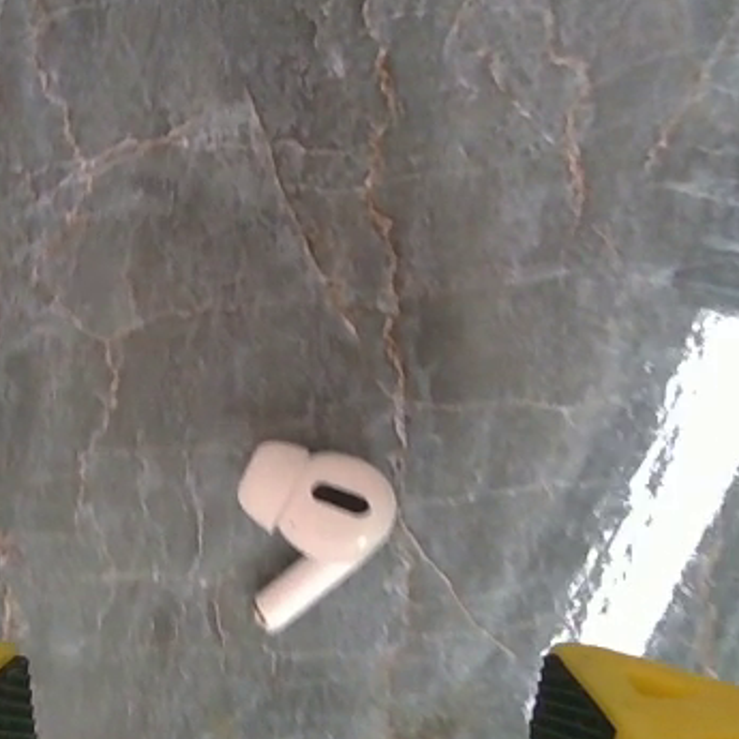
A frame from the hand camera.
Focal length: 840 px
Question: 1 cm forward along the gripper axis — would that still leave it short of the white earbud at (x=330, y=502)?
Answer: yes

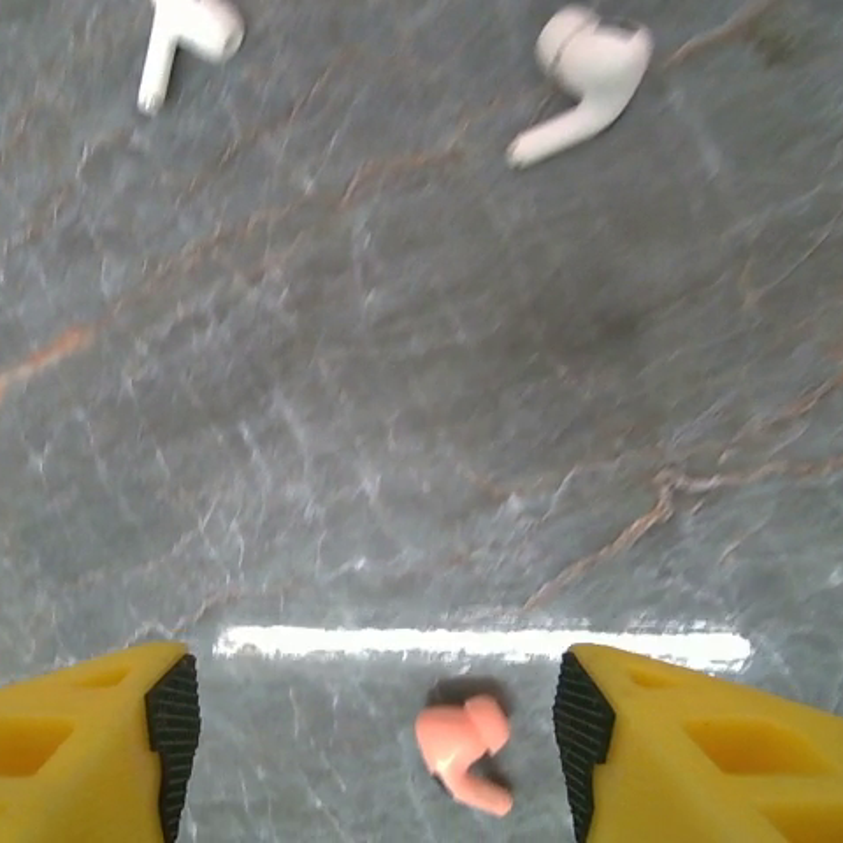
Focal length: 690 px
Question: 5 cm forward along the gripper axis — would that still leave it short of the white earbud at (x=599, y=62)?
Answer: yes

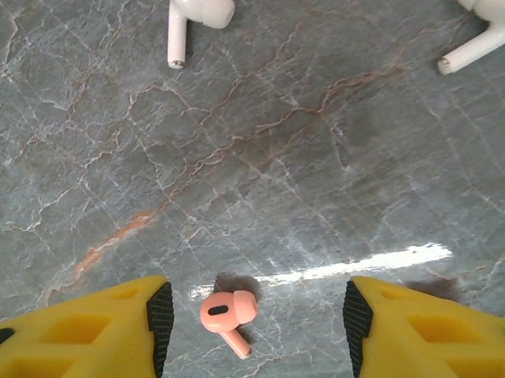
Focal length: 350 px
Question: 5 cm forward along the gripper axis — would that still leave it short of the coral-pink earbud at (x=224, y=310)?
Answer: no

